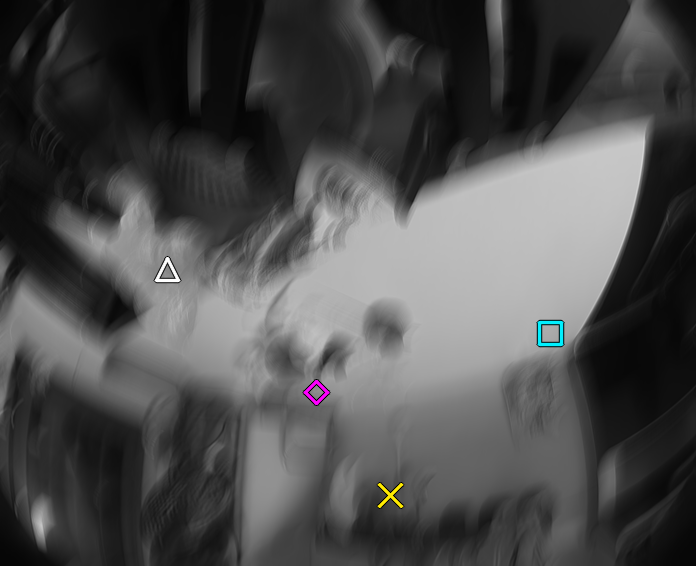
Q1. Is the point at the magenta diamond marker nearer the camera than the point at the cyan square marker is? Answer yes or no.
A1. no

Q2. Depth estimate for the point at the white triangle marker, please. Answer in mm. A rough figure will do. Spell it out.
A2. one hundred thirty-four millimetres

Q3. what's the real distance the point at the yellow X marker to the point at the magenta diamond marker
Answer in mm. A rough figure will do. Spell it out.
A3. three hundred forty-six millimetres

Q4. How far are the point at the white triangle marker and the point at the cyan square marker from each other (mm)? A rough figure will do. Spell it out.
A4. five hundred thirty-five millimetres

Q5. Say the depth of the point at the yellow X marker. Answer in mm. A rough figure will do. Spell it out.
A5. four hundred ninety-eight millimetres

